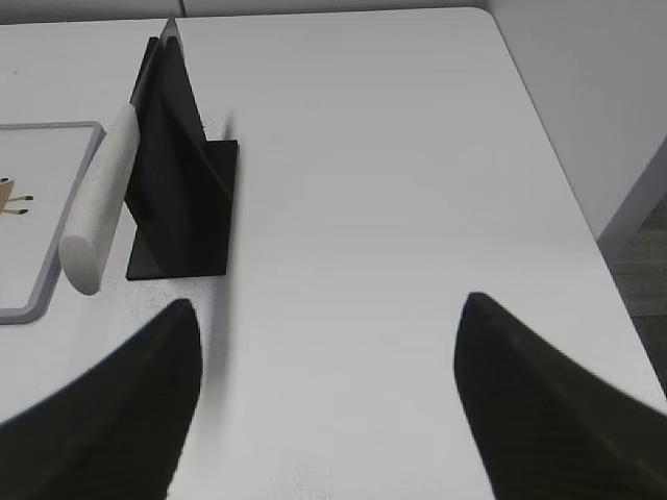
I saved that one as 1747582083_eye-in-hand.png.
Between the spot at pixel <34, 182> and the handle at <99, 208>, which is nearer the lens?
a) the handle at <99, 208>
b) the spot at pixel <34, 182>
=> a
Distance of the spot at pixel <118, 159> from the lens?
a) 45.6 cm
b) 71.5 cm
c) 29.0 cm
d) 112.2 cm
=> c
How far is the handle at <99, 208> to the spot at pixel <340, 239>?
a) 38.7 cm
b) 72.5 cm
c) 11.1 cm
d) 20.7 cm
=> d
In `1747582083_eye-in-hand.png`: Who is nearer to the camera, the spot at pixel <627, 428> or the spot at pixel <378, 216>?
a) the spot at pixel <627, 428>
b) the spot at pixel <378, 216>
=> a
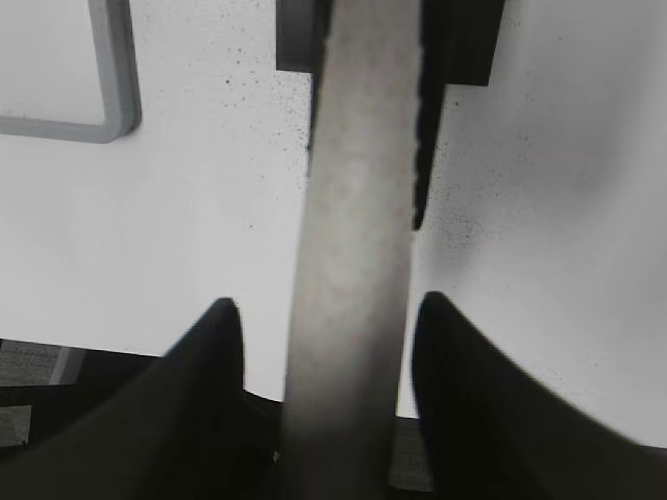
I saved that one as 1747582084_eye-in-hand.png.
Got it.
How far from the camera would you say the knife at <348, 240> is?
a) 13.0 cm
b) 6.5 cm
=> b
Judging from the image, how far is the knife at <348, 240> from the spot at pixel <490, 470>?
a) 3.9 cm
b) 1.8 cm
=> a
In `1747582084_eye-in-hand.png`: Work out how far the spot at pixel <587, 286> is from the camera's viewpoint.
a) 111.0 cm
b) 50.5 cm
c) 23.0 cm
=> c
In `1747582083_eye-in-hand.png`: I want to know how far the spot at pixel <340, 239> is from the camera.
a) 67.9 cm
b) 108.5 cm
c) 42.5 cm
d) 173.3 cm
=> c
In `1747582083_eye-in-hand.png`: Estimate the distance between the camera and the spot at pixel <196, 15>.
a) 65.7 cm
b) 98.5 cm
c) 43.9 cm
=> a
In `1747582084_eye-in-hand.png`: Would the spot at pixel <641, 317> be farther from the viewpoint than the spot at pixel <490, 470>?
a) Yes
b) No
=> a
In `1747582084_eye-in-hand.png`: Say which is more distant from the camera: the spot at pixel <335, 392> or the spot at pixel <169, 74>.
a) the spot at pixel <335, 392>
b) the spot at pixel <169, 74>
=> b
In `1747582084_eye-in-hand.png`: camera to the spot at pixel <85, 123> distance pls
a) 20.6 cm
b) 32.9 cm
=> a
